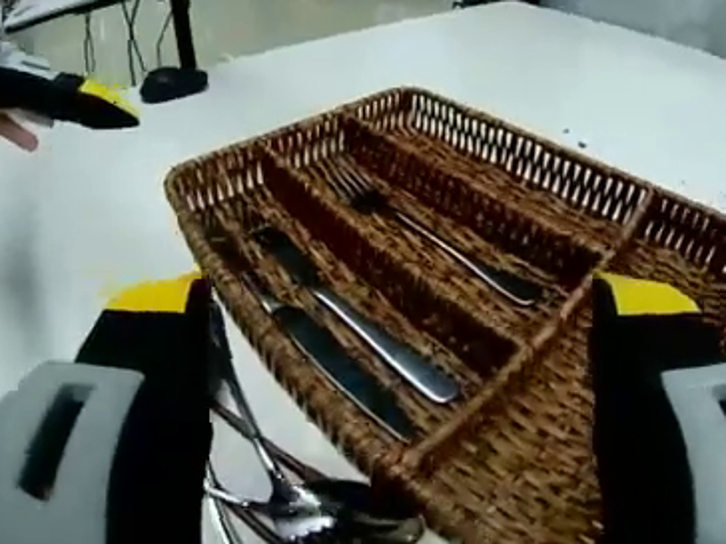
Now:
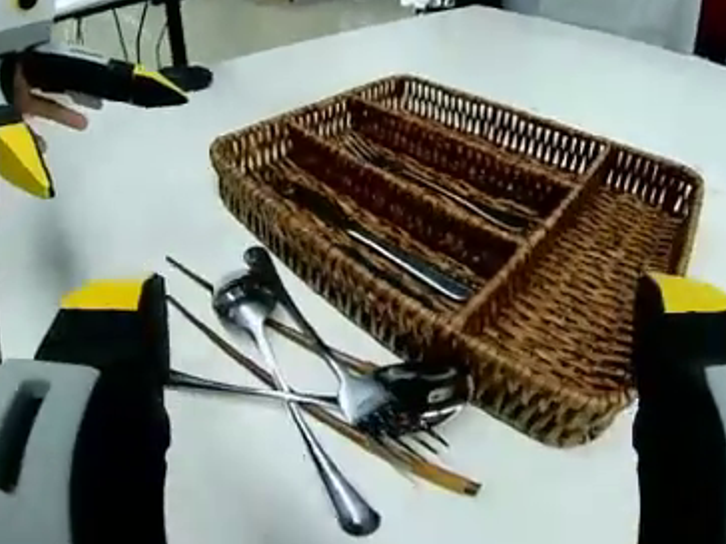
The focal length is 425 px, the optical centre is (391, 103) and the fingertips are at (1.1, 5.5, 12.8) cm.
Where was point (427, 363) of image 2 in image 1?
[372, 495]
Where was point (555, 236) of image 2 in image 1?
[572, 318]
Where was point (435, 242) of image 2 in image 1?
[418, 318]
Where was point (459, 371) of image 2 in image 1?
[404, 518]
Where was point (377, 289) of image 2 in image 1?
[316, 400]
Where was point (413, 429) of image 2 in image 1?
out of view
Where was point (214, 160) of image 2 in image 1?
[168, 193]
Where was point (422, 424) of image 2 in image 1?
out of view
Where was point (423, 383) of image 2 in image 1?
[356, 525]
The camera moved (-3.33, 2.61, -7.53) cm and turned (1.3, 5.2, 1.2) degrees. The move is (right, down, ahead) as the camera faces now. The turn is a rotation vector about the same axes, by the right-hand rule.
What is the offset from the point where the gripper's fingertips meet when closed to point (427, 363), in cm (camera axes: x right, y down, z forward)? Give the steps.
Same point in image 1: (372, 495)
Lens distortion: too large to triangulate
Estimated depth ≈ 18.8 cm
Right of the camera ≈ 1.9 cm
Down from the camera ≈ 13.5 cm
Offset = (right, down, depth) − fingertips = (1.9, 13.5, 18.8) − (1.1, 5.5, 12.8) = (0.8, 8.0, 6.0) cm
Between the fingers? no
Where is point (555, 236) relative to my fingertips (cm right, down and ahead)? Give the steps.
Same point in image 1: (572, 318)
Lens distortion: too large to triangulate
Estimated depth ≈ 27.6 cm
Right of the camera ≈ 11.7 cm
Down from the camera ≈ 9.5 cm
Offset = (right, down, depth) − fingertips = (11.7, 9.5, 27.6) − (1.1, 5.5, 12.8) = (10.6, 4.0, 14.8) cm
Between the fingers? no
